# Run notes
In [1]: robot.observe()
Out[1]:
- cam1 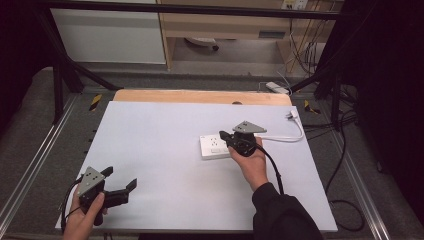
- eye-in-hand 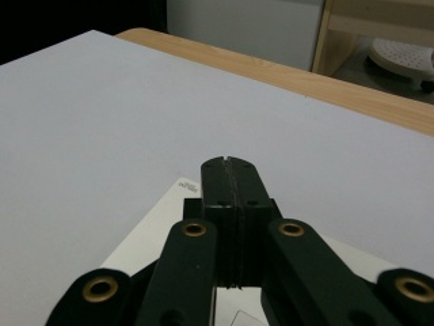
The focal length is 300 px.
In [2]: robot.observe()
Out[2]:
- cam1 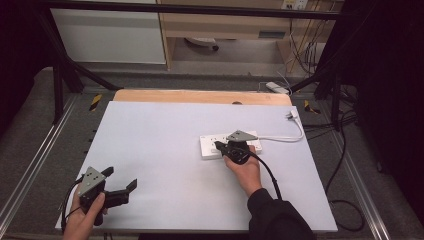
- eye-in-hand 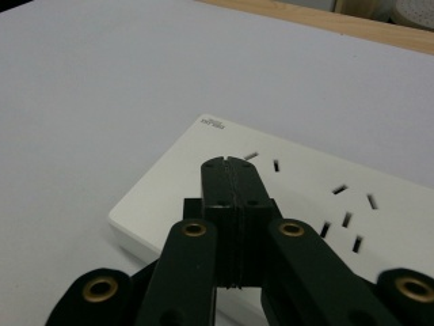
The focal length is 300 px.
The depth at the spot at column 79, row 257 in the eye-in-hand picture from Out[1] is 19 cm.
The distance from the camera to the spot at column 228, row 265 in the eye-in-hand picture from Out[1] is 8 cm.
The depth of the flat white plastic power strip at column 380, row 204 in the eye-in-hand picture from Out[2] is 13 cm.
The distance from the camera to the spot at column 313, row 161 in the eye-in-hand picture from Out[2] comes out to 15 cm.
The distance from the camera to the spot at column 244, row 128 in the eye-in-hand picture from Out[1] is 29 cm.
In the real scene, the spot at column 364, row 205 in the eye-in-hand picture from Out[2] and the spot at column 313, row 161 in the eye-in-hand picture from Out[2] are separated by 3 cm, point to point.
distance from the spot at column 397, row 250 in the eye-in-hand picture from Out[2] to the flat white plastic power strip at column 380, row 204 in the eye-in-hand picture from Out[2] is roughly 2 cm
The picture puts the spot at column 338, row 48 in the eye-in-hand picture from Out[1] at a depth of 156 cm.
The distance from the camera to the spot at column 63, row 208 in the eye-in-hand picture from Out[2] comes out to 16 cm.
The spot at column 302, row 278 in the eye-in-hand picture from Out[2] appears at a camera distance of 6 cm.
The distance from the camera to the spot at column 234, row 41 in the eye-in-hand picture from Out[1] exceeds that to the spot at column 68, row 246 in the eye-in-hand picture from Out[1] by 137 cm.
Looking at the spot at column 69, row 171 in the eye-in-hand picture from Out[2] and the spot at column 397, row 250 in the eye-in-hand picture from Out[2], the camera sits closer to the spot at column 397, row 250 in the eye-in-hand picture from Out[2].
